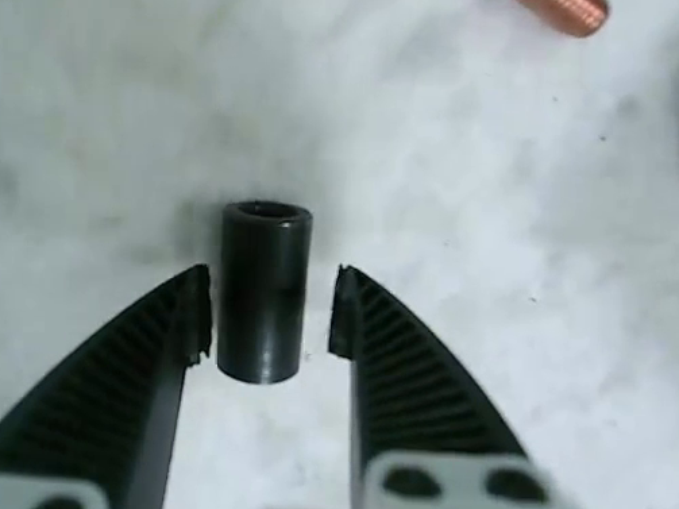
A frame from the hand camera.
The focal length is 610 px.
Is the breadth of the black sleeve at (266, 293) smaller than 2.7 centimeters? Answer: Yes
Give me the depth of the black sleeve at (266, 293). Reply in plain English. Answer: In this image, the depth of the black sleeve at (266, 293) is roughly 115 millimeters.
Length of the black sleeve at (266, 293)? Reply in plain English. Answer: In the real world, the longest dimension of the black sleeve at (266, 293) is about 36 millimeters.
